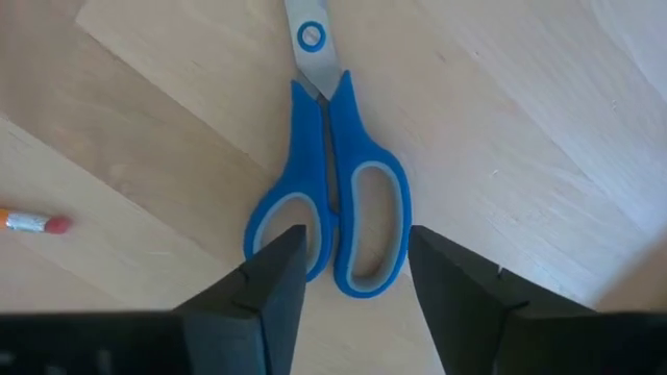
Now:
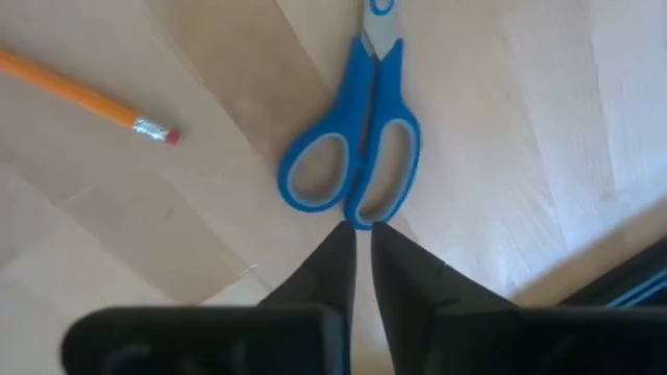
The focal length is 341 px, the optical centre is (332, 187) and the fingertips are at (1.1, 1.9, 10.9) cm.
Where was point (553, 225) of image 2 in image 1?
[601, 205]
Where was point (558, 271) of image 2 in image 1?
[640, 267]
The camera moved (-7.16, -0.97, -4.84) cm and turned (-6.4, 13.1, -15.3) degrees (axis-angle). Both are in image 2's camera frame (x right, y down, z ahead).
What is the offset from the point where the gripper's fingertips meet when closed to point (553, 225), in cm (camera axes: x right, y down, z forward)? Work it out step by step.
Match in image 1: (601, 205)
Lens distortion: small
Without the rotation = (601, 205) rotated by (6.4, -13.1, 15.3) degrees = (484, 219)
Disparity in x = 484 - 553 = -69 px
Pixels from centre = 484 - 332 = 152 px
Depth = (focal length · move right - pixels from centre · move ahead) / disparity = (341 · (-7.16) - 152 · (-4.84)) / (-69) = (-2441.56 - (-735.68)) / (-69) = -1705.88 / (-69) = 24.7 cm
Right of the camera ≈ 16.3 cm
Down from the camera ≈ 2.8 cm
Offset = (right, down, depth) - fingertips = (16.3, 2.8, 24.7) - (1.1, 1.9, 10.9) = (15.2, 0.9, 13.8) cm
Between the fingers? no
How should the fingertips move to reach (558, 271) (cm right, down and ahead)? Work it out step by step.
Match in image 1: (640, 267)
Lens distortion: small
Without the rotation = (640, 267) rotated by (6.4, -13.1, 15.3) degrees = (495, 275)
Disparity in x = 495 - 558 = -63 px
Pixels from centre = 495 - 332 = 163 px
Depth = (focal length · move right - pixels from centre · move ahead) / disparity = (341 · (-7.16) - 163 · (-4.84)) / (-63) = (-2441.56 - (-788.92)) / (-63) = -1652.64 / (-63) = 26.2 cm
Right of the camera ≈ 17.6 cm
Down from the camera ≈ 6.5 cm
Offset = (right, down, depth) - fingertips = (17.6, 6.5, 26.2) - (1.1, 1.9, 10.9) = (16.5, 4.6, 15.3) cm
Between the fingers? no
